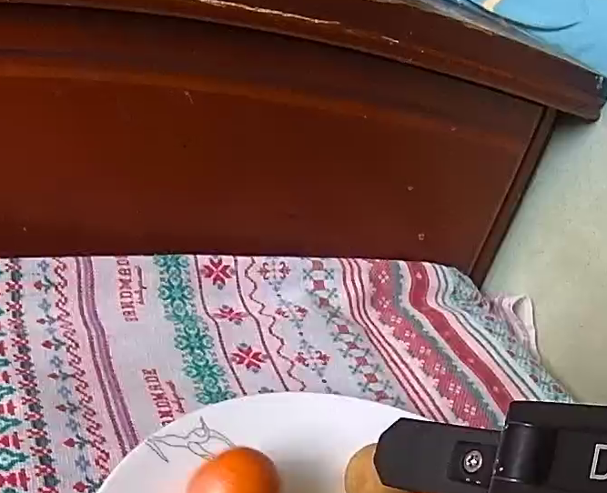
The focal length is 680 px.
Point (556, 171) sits 41.5 centimeters from the camera.
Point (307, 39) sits 31.3 centimeters from the camera.
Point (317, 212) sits 37.1 centimeters from the camera.
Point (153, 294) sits 32.2 centimeters from the camera.
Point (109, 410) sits 25.3 centimeters from the camera.
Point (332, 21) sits 30.1 centimeters from the camera.
